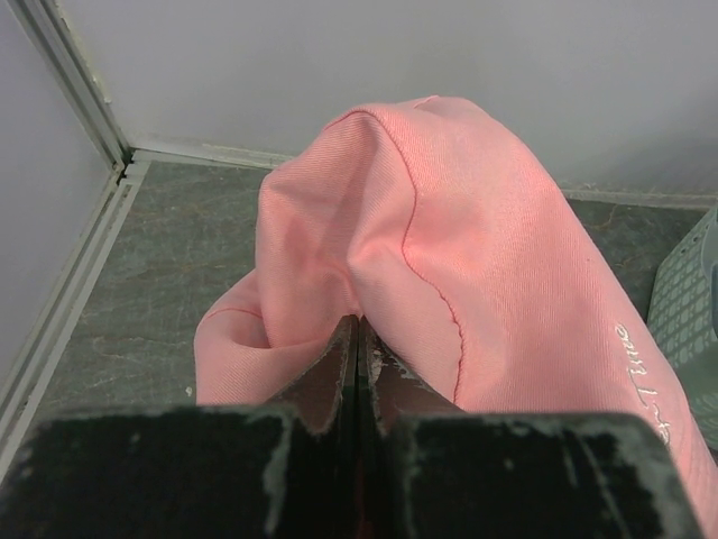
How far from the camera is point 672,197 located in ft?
2.056

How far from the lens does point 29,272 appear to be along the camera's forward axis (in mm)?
520

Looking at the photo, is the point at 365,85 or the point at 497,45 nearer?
the point at 497,45

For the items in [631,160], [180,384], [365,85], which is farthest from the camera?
[631,160]

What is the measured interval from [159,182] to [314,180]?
552 mm

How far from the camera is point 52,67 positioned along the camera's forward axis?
1.711 feet

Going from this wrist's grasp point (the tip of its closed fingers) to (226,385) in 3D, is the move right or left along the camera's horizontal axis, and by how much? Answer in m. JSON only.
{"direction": "left", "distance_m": 0.043}

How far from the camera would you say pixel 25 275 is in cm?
51.3

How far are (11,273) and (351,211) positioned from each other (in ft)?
1.745

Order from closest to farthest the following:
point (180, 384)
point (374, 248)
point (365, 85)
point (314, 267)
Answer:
1. point (374, 248)
2. point (314, 267)
3. point (180, 384)
4. point (365, 85)

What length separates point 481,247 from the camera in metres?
0.154

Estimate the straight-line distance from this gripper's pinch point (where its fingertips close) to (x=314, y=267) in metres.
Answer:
0.025

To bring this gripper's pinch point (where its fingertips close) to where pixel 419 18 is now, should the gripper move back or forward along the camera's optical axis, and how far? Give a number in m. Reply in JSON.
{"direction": "forward", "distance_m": 0.303}

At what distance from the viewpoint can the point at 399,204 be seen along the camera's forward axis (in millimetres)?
133

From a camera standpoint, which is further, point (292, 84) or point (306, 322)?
point (292, 84)

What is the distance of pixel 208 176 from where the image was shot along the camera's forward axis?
24.48 inches

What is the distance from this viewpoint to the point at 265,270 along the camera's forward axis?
15.0 centimetres

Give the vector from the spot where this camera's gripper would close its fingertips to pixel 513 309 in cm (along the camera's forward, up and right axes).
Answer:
(0.9, 0.4, 5.6)

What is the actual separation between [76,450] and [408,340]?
3.97 inches

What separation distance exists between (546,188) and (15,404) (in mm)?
548

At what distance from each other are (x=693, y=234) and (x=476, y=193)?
493mm

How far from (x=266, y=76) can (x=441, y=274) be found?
47.7cm

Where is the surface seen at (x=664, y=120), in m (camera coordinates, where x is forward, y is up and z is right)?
(0.525, 0.179, 0.363)

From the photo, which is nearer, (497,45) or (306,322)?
(306,322)

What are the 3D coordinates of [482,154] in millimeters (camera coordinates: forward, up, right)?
(157, 41, 42)

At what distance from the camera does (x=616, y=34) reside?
1.459 feet

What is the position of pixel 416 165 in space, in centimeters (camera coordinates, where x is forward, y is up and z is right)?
(13.4, 3.2, 1.6)
